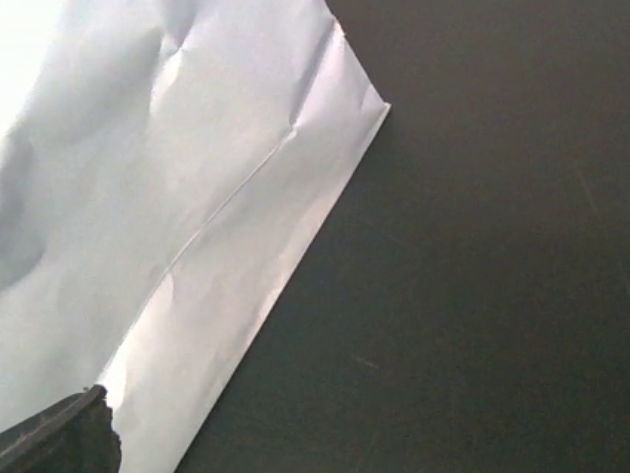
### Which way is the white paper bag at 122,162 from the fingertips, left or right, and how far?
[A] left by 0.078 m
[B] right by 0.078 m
A

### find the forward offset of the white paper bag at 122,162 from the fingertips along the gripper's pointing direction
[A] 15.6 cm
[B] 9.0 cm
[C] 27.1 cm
B

